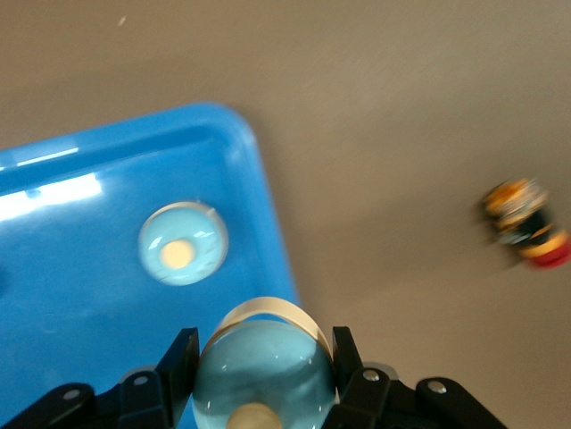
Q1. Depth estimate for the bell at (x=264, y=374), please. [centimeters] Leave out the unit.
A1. 12.4

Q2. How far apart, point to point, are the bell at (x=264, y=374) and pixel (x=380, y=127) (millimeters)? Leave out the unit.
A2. 225

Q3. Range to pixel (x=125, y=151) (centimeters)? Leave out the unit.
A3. 25.1

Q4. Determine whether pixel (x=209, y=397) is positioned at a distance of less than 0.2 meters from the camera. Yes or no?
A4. yes

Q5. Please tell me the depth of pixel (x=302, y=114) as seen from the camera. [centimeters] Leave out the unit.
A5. 27.6

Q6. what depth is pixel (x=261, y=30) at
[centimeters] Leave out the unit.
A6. 26.2

